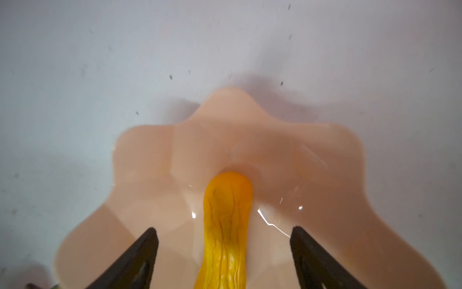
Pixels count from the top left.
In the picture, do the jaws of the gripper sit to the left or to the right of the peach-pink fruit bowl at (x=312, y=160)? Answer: Left.
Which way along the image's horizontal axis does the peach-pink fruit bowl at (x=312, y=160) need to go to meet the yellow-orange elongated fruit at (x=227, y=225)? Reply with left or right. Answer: Left.
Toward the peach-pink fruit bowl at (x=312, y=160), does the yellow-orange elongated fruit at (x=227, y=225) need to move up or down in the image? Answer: Up.
